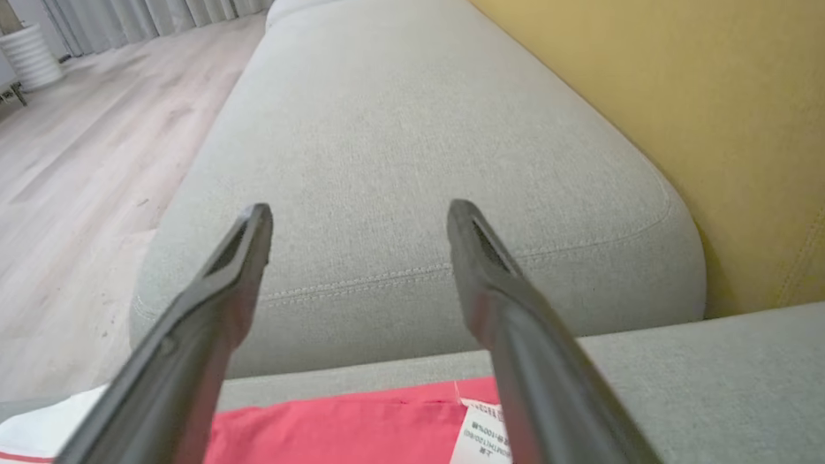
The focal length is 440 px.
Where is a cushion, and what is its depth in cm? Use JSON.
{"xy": [394, 113], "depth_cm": 55.3}
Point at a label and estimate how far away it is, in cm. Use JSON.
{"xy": [473, 440], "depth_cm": 21.0}
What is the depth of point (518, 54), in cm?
67.9
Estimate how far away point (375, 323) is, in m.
0.382
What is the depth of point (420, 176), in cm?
44.5
